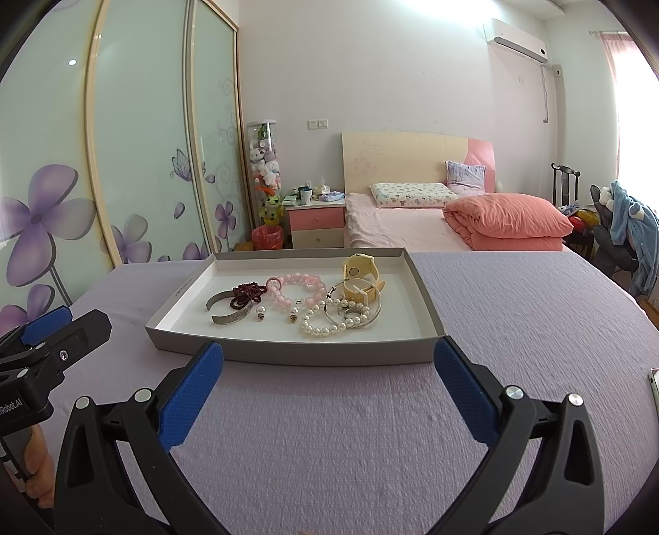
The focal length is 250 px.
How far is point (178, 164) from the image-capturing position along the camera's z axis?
3.760ft

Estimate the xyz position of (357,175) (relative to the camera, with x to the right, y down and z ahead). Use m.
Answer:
(0.248, -0.789, 2.091)

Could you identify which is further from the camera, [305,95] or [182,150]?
[305,95]

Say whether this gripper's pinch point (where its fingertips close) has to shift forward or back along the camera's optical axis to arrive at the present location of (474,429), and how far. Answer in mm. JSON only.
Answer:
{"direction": "back", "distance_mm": 71}

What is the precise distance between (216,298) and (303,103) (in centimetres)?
212.6

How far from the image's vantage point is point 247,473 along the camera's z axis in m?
0.14

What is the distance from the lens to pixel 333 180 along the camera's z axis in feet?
7.17

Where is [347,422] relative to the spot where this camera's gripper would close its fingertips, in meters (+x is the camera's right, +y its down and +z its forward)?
(0.014, 0.088, 0.048)

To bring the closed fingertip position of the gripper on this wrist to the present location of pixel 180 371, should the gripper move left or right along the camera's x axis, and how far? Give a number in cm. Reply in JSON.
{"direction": "left", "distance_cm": 5.7}

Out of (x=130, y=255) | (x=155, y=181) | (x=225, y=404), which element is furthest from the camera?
(x=155, y=181)

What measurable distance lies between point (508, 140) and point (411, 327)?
2.75 meters

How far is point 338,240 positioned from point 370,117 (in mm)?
1133

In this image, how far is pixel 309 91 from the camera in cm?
182.0

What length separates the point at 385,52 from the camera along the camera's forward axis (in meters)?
1.61

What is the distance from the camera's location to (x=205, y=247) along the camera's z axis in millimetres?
1496

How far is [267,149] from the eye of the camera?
6.165 feet

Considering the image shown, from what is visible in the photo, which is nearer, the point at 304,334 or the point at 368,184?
the point at 304,334

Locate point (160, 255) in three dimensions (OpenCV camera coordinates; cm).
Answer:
(-81.9, -5.6, 104.0)

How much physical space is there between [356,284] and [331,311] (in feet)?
0.16

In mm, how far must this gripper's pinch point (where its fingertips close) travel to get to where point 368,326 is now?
160

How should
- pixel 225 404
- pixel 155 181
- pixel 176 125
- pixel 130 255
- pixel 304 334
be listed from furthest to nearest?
pixel 176 125, pixel 155 181, pixel 130 255, pixel 304 334, pixel 225 404

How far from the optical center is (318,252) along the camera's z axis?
1.325 ft

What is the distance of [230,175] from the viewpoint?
1.84 metres

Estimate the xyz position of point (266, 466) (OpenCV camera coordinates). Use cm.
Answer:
(-4.6, 14.8, 14.1)

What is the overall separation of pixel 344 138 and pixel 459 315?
6.681ft

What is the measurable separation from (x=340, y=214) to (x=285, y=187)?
63.3 cm

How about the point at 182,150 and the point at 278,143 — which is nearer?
the point at 182,150
